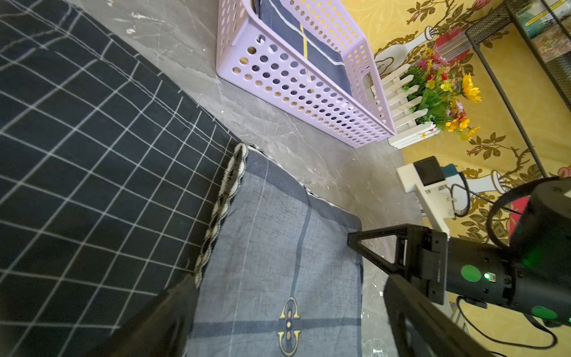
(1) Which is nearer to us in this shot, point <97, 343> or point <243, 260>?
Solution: point <97, 343>
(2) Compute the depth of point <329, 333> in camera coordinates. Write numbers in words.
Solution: twenty-two centimetres
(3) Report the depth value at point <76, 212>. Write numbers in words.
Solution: eleven centimetres
